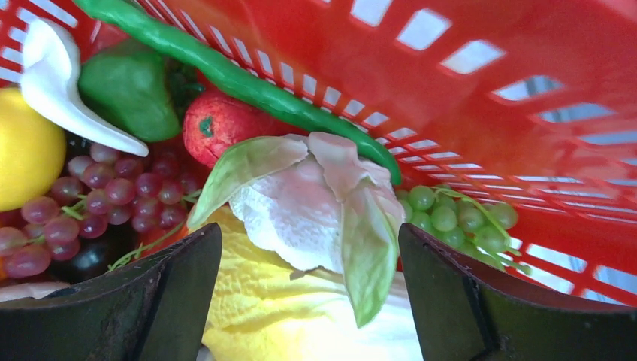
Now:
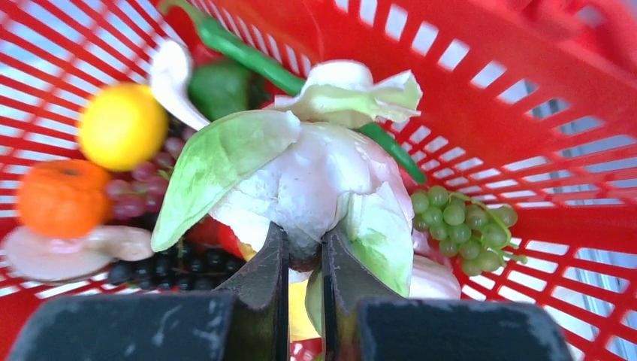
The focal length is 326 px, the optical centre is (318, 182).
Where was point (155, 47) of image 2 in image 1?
[22, 26]
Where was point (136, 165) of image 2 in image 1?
[25, 203]
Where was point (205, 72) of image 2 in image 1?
[101, 65]
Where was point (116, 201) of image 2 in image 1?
[8, 256]
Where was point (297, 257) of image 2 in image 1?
on the gripper
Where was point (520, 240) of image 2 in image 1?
[520, 242]
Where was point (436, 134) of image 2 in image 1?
[423, 138]
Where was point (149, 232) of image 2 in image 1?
[67, 282]
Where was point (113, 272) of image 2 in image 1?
hidden
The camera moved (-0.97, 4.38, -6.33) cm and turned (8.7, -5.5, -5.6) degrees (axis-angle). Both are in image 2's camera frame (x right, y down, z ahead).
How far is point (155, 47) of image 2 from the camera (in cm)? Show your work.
Match in image 1: (22, 26)
Lens distortion: small
With the camera's turn undone = (22, 26) rotated by (-8.7, 5.5, 5.6) degrees = (102, 69)
Parallax in x = 102 - 155 = -53 px
Pixels from centre = 102 - 318 = -216 px
Depth = (focal length * move right - pixels from centre * move ahead) / parallax = (326 * (-0.97) - (-216) * (-6.33)) / (-53) = (-316.22 - 1367.28) / (-53) = -1683.5 / (-53) = 31.8 cm
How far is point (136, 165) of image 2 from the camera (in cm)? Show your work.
Match in image 1: (25, 203)
Lens distortion: small
With the camera's turn undone = (25, 203) rotated by (-8.7, 5.5, 5.6) degrees = (71, 224)
Parallax in x = 71 - 136 = -65 px
Pixels from centre = 71 - 318 = -247 px
Depth = (focal length * move right - pixels from centre * move ahead) / parallax = (326 * (-0.97) - (-247) * (-6.33)) / (-65) = (-316.22 - 1563.51) / (-65) = -1879.73 / (-65) = 28.9 cm
